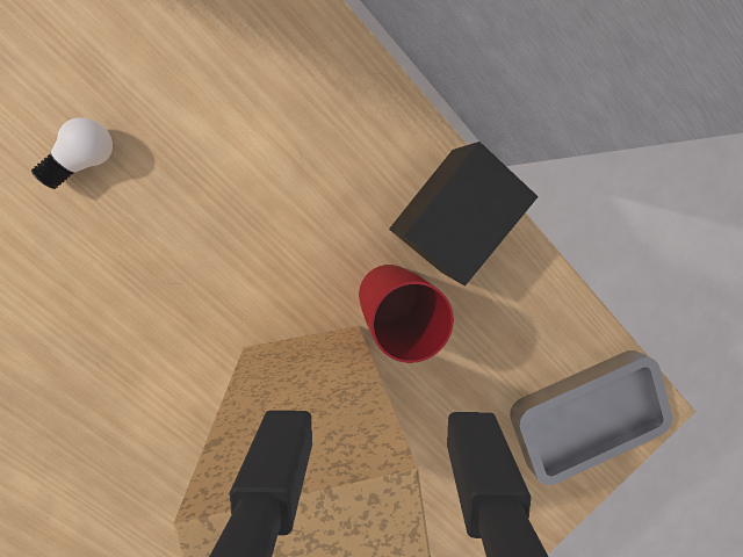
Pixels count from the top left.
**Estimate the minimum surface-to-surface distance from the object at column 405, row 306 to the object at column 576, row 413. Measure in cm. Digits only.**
10.0

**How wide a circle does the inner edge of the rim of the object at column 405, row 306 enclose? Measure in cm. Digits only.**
3.9

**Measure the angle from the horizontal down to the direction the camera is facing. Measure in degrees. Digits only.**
77

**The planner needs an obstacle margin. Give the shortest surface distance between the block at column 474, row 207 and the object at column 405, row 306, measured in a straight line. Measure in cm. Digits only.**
1.1

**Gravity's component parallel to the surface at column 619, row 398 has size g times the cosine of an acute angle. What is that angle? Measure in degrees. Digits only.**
90

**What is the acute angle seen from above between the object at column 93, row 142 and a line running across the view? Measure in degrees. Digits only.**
40

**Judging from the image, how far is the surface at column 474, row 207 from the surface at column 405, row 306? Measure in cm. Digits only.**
8.1

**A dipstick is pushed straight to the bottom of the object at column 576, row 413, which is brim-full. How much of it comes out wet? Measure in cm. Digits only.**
0.8

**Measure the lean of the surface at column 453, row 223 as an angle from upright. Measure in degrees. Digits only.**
90

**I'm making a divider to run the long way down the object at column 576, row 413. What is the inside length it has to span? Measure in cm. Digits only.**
9.2

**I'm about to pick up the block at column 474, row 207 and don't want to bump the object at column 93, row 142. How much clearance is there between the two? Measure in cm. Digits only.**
15.7

